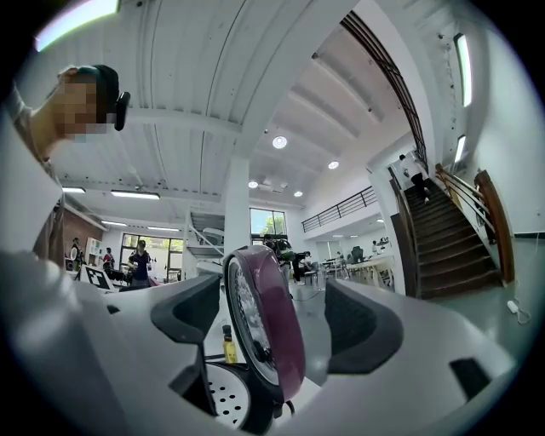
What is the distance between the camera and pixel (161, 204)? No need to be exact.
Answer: 3.1 m
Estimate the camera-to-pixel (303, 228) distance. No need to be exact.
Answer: 8.4 m
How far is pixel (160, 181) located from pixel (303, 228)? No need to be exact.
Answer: 7.9 m
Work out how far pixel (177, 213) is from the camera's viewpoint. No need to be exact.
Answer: 3.7 m
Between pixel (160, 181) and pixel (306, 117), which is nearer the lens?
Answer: pixel (160, 181)
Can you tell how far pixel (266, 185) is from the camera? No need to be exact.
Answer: 7.2 m
